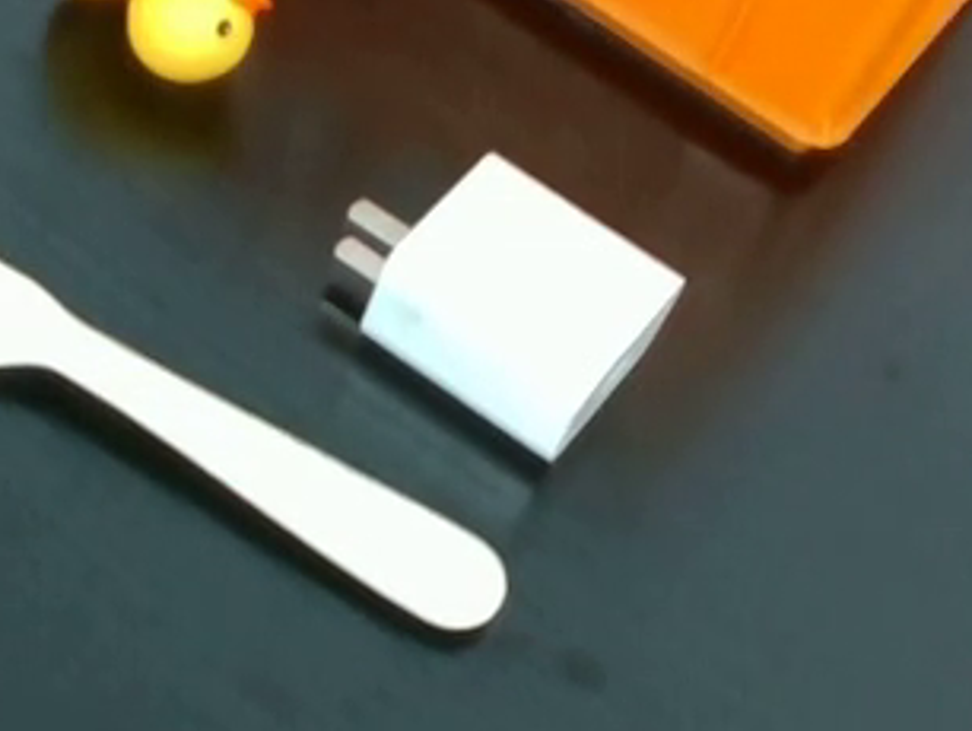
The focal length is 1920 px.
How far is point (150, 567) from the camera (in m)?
0.38
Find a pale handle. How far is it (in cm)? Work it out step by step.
Location: (430, 567)
Edges: (51, 357), (500, 607)
Size in pixels = sqrt((500 - 51)^2 + (607 - 357)^2) = 514 px
True size: about 10.7 cm
Distance from the camera = focal length * true size / size in pixels = 1920 * 10.7 / 514 = 40.0 cm
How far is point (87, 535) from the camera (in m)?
0.39
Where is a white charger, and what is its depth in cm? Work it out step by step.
Location: (516, 303)
Edges: (362, 201), (624, 375)
Size in pixels = sqrt((624 - 362)^2 + (375 - 201)^2) = 315 px
True size: about 7.0 cm
Distance from the camera = focal length * true size / size in pixels = 1920 * 7.0 / 315 = 42.7 cm
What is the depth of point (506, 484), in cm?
41.3
